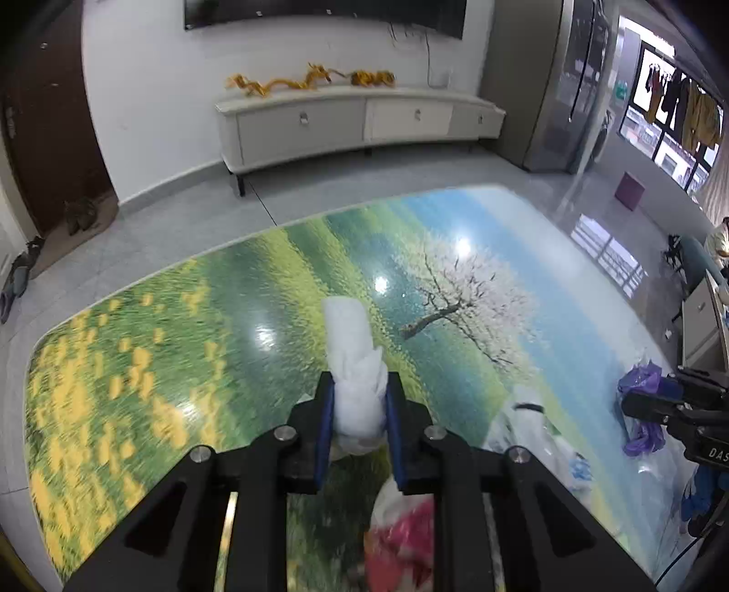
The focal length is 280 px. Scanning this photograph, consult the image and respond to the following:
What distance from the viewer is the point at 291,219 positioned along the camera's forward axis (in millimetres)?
975

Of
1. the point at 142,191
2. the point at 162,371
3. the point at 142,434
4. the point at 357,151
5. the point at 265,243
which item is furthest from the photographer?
the point at 357,151

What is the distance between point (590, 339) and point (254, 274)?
10.73 inches

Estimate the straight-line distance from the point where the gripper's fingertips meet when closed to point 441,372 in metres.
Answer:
0.053

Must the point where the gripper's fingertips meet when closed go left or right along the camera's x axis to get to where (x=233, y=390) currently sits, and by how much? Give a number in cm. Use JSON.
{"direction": "left", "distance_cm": 7.0}

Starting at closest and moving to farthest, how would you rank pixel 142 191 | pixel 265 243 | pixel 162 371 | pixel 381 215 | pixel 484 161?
pixel 162 371 < pixel 265 243 < pixel 381 215 < pixel 142 191 < pixel 484 161

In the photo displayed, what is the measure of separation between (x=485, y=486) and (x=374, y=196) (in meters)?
1.168

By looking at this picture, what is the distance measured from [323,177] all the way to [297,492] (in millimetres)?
1296

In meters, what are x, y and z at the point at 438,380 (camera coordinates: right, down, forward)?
(0.044, 0.042, 0.152)

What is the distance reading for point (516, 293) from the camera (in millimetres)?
196

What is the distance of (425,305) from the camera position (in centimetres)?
18.4

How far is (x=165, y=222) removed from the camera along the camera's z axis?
94.6cm

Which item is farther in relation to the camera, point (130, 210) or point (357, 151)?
point (357, 151)

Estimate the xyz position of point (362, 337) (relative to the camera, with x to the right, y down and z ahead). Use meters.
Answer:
(0.001, 0.014, 0.129)

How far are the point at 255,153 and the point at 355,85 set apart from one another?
64.0 cm

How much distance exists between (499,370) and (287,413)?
0.127m

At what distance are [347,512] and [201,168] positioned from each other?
4.759 ft

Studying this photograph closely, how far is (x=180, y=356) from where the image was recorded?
14.7cm

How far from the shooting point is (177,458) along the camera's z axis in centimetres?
11.0

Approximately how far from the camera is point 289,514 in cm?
10.3

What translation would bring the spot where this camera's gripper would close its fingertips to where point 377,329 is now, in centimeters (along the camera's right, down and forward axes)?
(1.1, -2.1, 4.0)

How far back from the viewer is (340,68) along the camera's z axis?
1.028 meters

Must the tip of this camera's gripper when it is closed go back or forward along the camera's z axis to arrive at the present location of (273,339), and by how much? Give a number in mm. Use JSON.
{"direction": "forward", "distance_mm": 30}

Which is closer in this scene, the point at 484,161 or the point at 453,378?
the point at 453,378

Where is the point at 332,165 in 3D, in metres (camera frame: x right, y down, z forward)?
(-0.140, -0.700, 1.262)

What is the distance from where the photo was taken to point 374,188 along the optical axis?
1151mm

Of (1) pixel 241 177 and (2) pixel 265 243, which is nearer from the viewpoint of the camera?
(2) pixel 265 243
